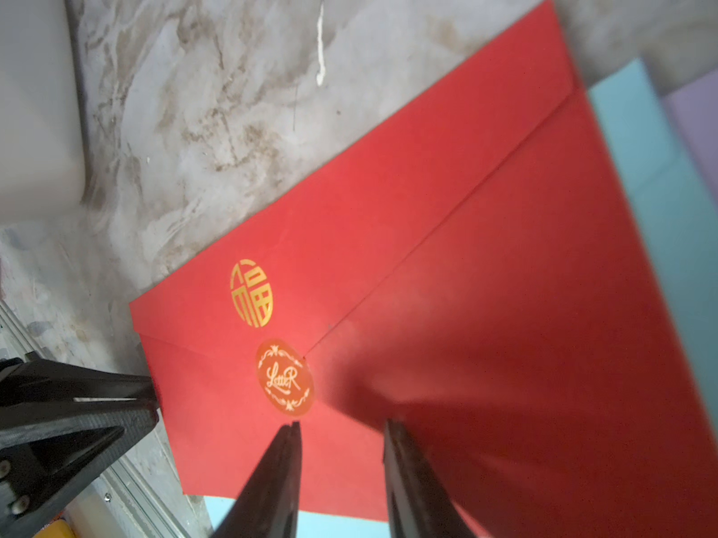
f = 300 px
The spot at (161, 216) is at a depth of 14.9 cm.
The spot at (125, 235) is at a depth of 17.5 cm.
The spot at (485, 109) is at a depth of 6.7 cm.
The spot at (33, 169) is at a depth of 15.2 cm.
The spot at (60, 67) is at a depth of 14.9 cm.
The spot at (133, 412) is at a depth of 15.3 cm.
